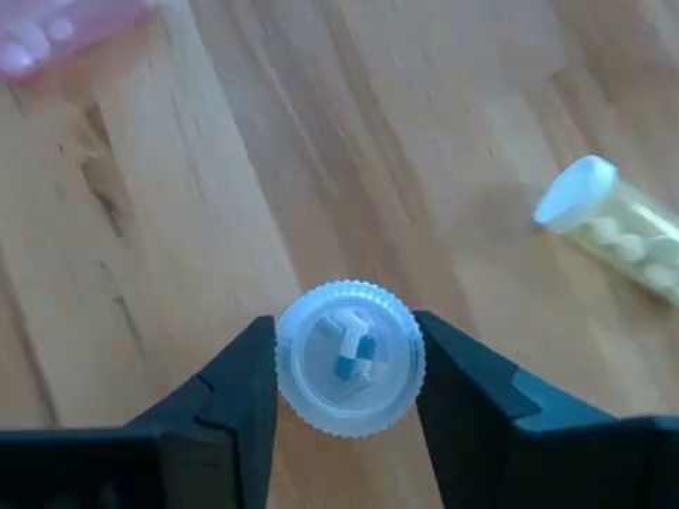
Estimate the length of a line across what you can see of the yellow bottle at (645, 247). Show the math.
Real span: about 2.7 cm
Endpoints: (628, 276), (667, 210)
Span in pixels = sqrt((667 - 628)^2 + (276 - 210)^2) = 77 px
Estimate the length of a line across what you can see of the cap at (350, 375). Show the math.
Real span: about 3.0 cm
Endpoints: (350, 282), (350, 436)
Span in pixels = 436 - 282 = 154 px
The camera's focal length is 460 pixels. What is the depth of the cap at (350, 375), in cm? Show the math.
Distance = focal length * real span / span in pixels = 460 * 3.0 / 154 = 9.0 cm
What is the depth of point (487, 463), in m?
0.07
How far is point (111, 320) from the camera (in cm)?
15.5
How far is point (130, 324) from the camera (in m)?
0.15
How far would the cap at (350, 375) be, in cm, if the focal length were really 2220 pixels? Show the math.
Distance = focal length * real span / span in pixels = 2220 * 3.0 / 154 = 43.2 cm
